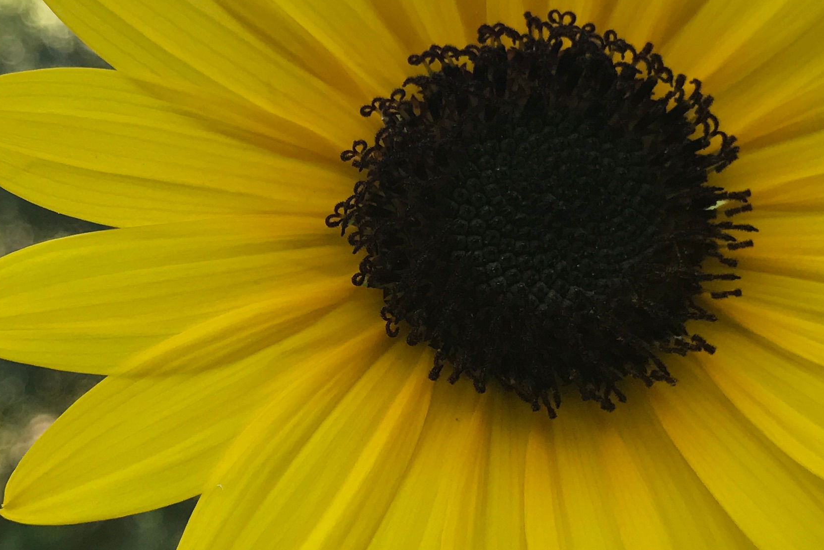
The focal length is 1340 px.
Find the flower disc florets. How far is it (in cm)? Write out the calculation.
Location: (545, 213)
Edge pixels: (360, 140), (733, 289)
Size in pixels = sqrt((733 - 360)^2 + (289 - 140)^2) = 402 px
Physical size: about 3.6 cm
Distance = focal length * physical size / size in pixels = 1340 * 3.6 / 402 = 12.0 cm
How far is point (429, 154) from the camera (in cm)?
12.0
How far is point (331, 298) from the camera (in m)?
0.119
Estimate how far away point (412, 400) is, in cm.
11.7
